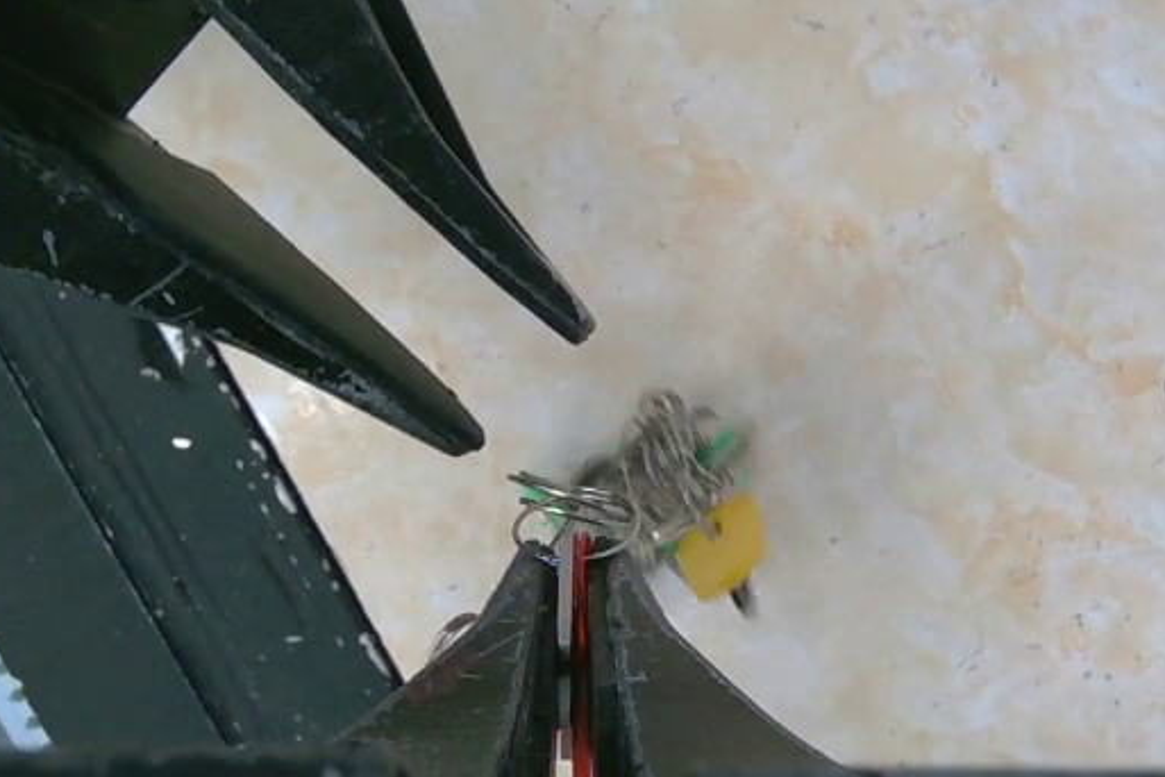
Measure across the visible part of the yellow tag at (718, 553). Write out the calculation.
Actual span ~ 3.5 cm
Endpoints: (688, 582), (761, 514)
Span in pixels = sqrt((761 - 688)**2 + (582 - 514)**2) = 100 px
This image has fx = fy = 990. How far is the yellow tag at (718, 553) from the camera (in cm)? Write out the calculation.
Distance from the camera = focal length * actual span / span in pixels = 990 * 3.5 / 100 = 34.6 cm
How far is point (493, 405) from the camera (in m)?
0.34
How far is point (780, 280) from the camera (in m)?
0.34
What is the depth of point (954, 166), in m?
0.34
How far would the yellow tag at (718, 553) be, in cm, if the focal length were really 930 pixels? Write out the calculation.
Distance from the camera = focal length * actual span / span in pixels = 930 * 3.5 / 100 = 32.5 cm
